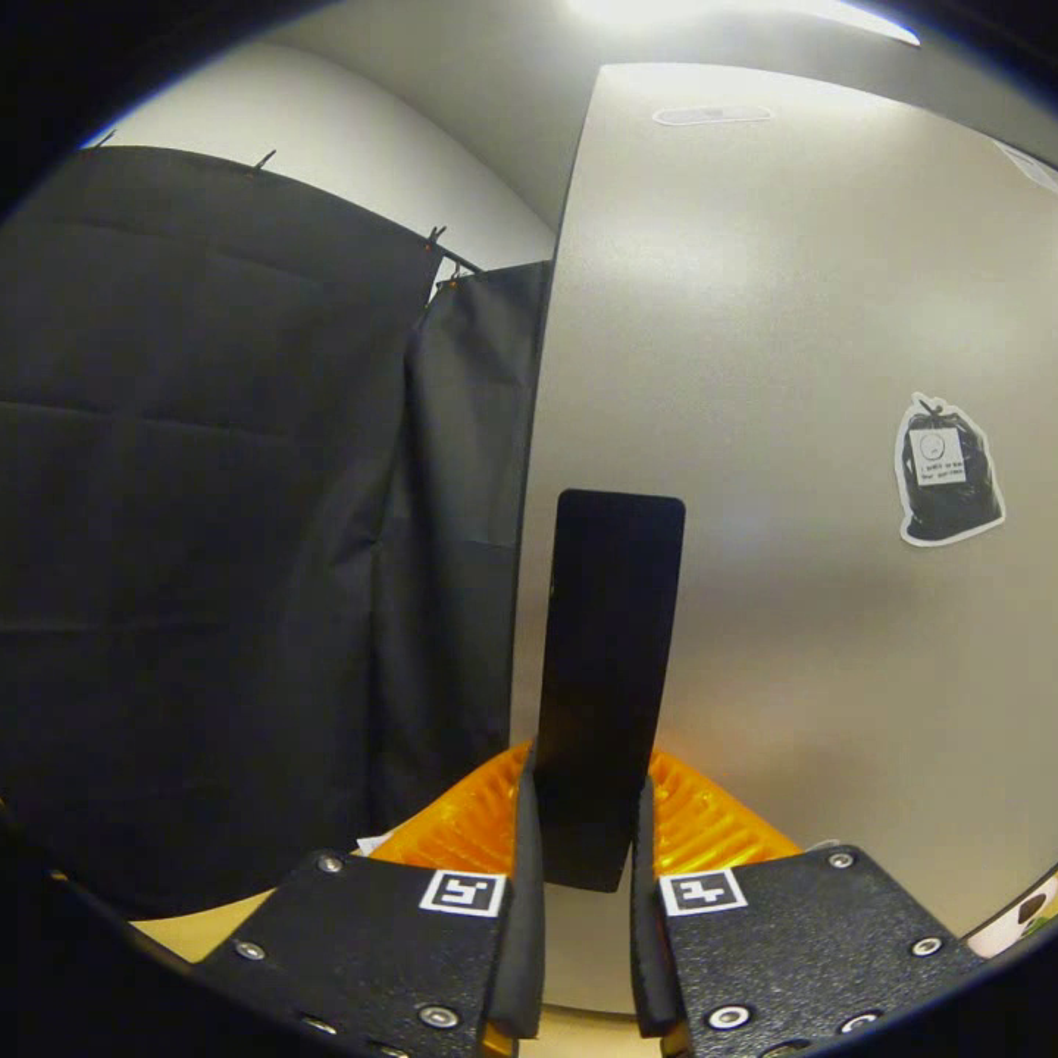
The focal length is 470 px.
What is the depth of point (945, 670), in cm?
12.0
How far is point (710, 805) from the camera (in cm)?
9.6
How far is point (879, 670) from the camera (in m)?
0.128
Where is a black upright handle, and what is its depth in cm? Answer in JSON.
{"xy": [604, 660], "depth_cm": 11.6}
